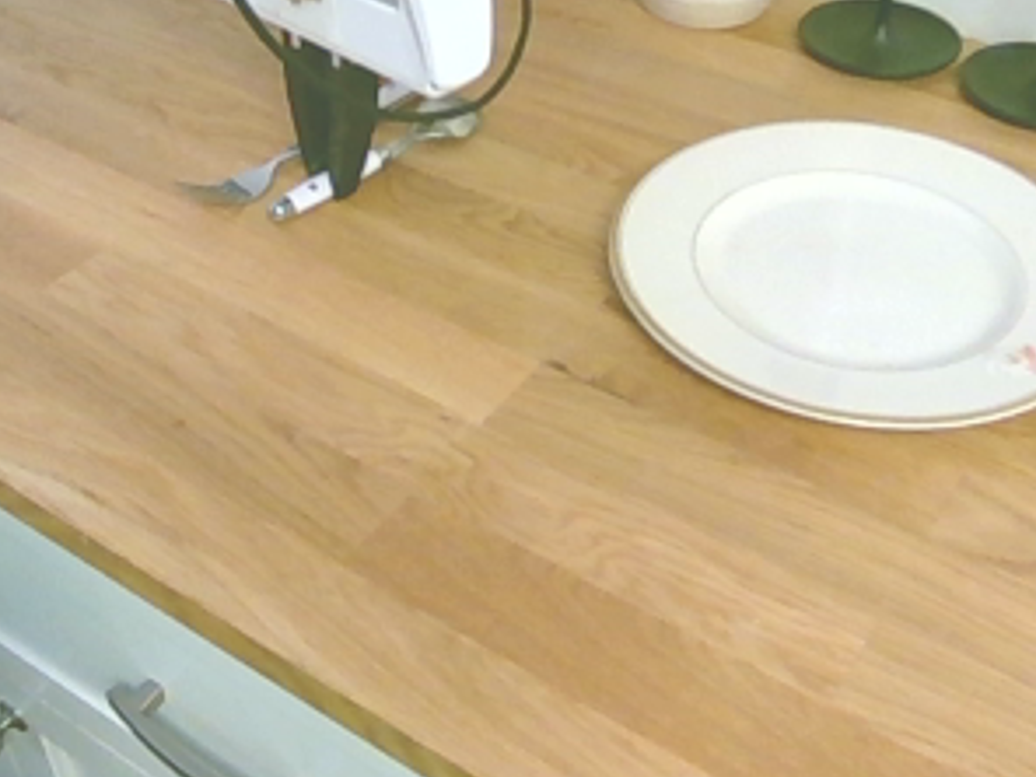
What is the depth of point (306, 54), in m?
0.73
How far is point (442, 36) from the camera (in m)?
0.64
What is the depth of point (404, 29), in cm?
65.4
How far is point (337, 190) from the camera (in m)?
0.76
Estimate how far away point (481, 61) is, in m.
0.67
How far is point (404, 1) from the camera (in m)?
0.65
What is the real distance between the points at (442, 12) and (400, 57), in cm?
4.0
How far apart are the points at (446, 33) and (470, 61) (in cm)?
2.4
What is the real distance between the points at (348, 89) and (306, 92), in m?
0.04
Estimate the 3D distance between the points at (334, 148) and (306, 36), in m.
0.06
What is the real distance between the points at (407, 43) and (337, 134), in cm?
10.0
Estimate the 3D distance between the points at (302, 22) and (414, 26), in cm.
8.7
